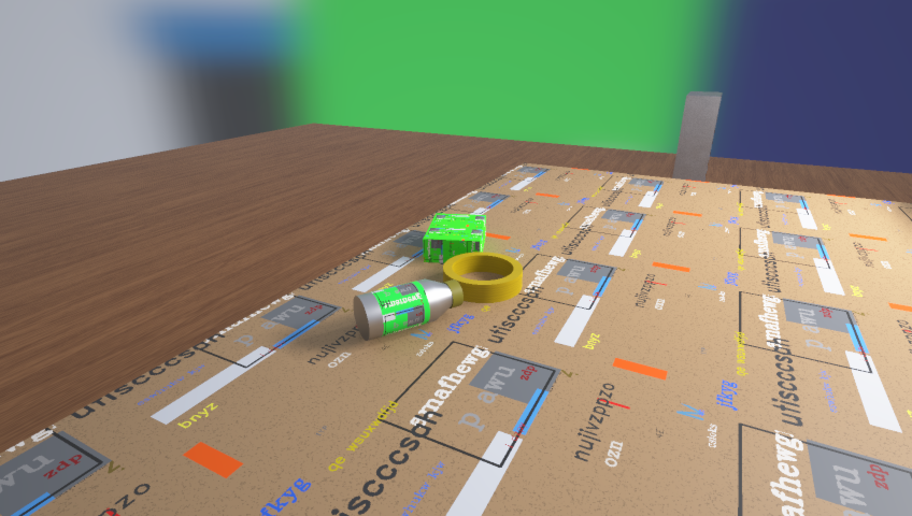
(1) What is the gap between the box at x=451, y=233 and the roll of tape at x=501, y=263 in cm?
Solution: 1.0
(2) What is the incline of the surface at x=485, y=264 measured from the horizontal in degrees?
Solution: 90
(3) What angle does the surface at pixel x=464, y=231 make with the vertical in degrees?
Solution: 90
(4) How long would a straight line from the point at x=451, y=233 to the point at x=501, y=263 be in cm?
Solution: 9.1
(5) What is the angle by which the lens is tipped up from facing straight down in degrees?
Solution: 67
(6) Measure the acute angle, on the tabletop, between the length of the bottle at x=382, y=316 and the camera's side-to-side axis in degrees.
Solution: 30
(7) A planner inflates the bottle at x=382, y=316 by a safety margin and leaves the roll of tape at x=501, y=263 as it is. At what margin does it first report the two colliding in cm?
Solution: 1.8
